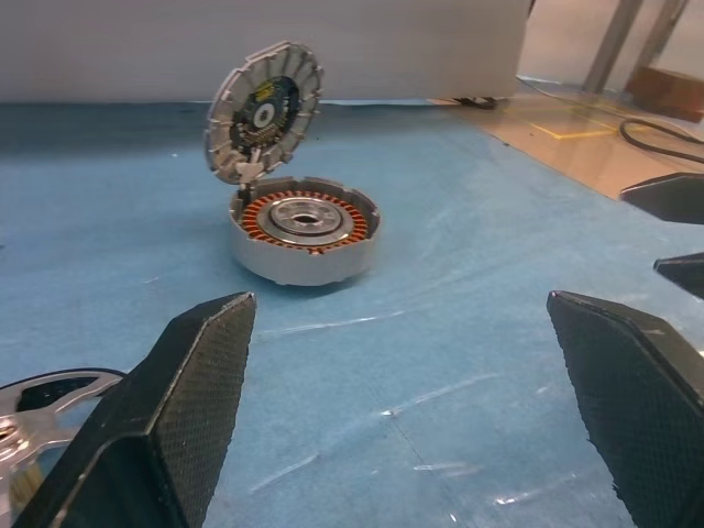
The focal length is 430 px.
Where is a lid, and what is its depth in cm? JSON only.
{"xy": [262, 109], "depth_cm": 25.6}
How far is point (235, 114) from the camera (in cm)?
23.9
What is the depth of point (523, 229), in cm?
36.6
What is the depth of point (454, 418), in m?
0.199
